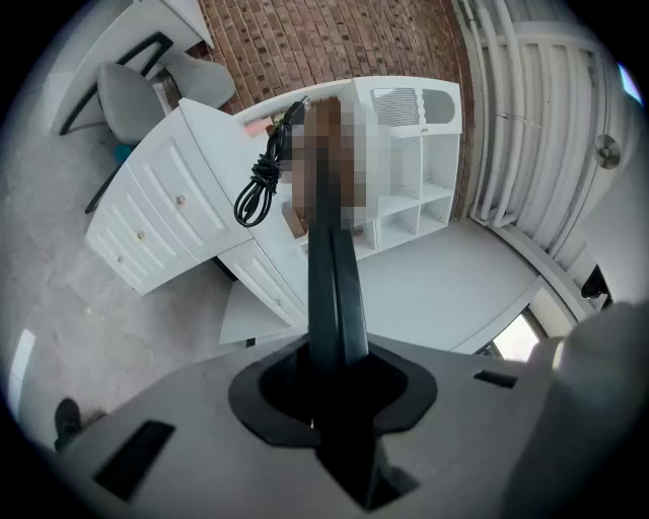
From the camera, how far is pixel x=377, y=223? It's about 91.2 centimeters away.
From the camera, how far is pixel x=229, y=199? It's about 33.2 centimeters away.
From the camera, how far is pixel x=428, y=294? It's about 102.7 centimeters away.
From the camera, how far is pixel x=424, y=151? It's about 85.3 centimeters away.
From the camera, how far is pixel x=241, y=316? It's about 99.9 centimeters away.
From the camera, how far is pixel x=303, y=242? It's about 89.2 centimeters away.
